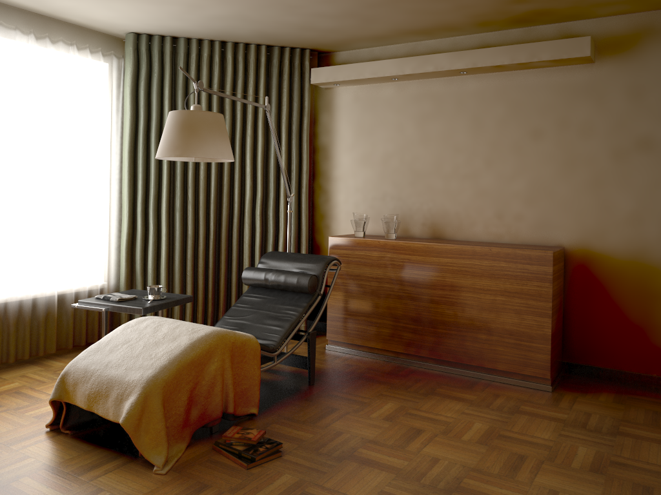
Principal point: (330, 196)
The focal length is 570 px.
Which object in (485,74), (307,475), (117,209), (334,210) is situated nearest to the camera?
(307,475)

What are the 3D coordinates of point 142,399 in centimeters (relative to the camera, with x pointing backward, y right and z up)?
(-252, -83, -90)

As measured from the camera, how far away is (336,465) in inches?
102

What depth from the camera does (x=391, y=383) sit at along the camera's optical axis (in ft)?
12.2

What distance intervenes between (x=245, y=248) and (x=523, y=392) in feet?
7.93

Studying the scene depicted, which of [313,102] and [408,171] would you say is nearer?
[408,171]

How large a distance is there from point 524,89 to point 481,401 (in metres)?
2.20

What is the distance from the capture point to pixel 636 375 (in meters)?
3.75

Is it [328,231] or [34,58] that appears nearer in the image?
[34,58]

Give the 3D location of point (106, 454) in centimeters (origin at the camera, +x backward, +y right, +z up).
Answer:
(-264, -103, -119)

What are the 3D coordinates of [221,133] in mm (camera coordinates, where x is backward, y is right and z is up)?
(-3239, -622, 359)

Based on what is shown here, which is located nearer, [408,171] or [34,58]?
[34,58]

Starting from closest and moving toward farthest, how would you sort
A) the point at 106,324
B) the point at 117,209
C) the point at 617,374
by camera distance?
the point at 106,324 → the point at 617,374 → the point at 117,209

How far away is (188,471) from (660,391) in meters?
2.99

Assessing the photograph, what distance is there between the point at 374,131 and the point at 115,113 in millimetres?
2097

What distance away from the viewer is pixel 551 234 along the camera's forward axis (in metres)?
4.04

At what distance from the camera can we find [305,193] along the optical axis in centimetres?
486

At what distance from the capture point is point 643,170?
3742 millimetres

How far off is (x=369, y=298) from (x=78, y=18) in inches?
117

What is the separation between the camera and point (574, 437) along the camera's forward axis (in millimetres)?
2939

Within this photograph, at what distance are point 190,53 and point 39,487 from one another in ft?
10.8

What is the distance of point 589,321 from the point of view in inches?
154

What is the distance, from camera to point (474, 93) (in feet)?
14.2
